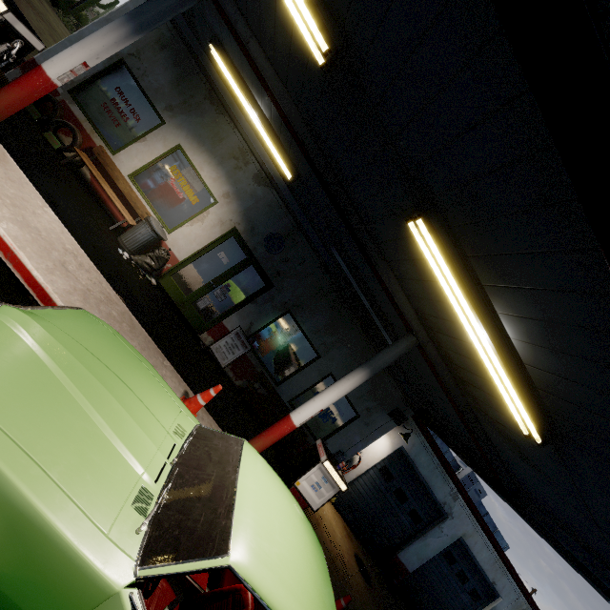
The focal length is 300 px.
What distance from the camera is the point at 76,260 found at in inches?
189

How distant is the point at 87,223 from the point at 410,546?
14.5m

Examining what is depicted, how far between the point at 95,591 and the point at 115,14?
35.7 ft

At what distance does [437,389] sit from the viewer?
6.79 metres

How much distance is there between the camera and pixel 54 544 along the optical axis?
5.12 ft

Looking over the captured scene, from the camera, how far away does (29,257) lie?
384 cm

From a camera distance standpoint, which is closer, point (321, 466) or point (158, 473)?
point (158, 473)

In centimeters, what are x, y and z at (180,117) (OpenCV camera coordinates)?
(-320, -481, 784)

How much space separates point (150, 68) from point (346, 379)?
8.86 meters

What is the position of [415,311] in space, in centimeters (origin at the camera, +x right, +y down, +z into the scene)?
(185, 10, 512)

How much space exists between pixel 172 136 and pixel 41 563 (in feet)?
28.7

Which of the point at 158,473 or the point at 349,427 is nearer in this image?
the point at 158,473

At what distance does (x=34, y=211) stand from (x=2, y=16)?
2.32 meters

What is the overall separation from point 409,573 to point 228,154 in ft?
51.3

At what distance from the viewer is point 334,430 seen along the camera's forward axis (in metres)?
9.45

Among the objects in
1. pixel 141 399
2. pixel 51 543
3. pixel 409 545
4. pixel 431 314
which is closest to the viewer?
pixel 51 543

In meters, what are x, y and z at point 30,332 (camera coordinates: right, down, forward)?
(-2.00, 0.20, 2.22)

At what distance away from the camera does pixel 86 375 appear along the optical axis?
2367 mm

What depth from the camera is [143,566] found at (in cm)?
180

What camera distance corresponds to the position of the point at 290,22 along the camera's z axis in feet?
10.9

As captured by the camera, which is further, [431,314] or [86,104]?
[86,104]

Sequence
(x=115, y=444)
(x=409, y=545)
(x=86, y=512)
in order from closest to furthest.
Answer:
(x=86, y=512)
(x=115, y=444)
(x=409, y=545)

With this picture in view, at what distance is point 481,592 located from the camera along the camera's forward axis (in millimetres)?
12195
